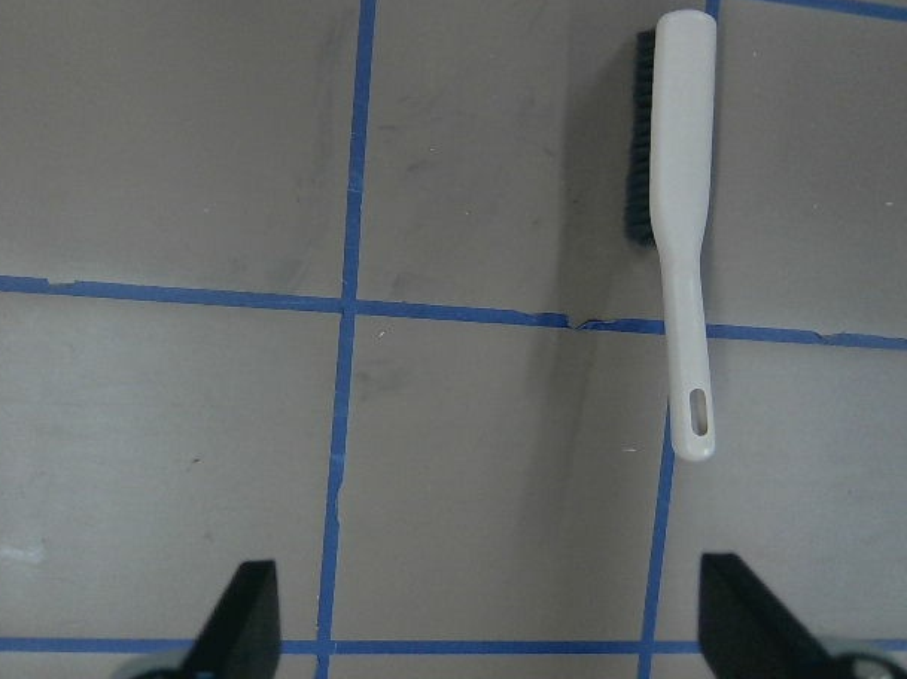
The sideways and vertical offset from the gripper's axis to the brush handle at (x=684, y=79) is six inches right and seven inches up.
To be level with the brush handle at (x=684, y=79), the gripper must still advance eleven inches.
